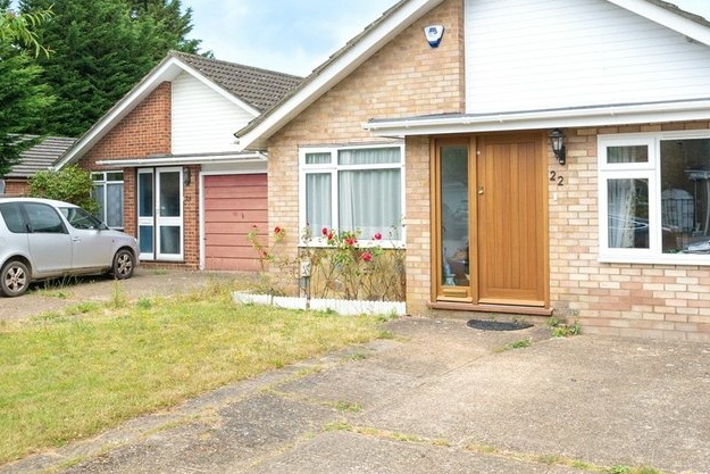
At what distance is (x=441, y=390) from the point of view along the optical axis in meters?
7.19

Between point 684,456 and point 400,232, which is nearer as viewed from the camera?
point 684,456

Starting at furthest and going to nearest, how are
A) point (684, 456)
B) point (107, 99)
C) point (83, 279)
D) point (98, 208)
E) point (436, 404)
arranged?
point (107, 99) > point (98, 208) > point (83, 279) > point (436, 404) > point (684, 456)

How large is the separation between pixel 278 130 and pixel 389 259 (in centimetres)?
280

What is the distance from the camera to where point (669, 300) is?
946 cm

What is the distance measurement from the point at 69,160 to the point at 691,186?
15.6 m

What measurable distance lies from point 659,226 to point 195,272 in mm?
11371

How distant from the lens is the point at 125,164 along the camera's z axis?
19.8 metres

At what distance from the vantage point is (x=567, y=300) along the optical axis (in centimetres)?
1014

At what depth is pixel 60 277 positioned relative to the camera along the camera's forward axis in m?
15.8

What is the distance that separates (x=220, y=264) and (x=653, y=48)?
37.0 feet

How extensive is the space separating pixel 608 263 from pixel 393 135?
3328mm

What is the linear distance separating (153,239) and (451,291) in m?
10.5

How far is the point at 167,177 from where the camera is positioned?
63.8 feet

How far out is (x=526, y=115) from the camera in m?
9.95

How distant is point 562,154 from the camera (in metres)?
10.0

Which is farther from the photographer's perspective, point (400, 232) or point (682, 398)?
point (400, 232)

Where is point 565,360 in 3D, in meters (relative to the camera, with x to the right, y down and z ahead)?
(2.10, 1.23, 8.32)

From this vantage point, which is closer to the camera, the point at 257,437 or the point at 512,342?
the point at 257,437

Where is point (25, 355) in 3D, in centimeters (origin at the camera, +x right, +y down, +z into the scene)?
(-344, 123, 897)

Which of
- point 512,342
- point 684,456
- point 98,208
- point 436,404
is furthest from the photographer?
point 98,208

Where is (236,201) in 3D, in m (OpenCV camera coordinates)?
(-2.56, -0.78, 18.35)

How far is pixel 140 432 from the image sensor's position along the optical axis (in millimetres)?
6091
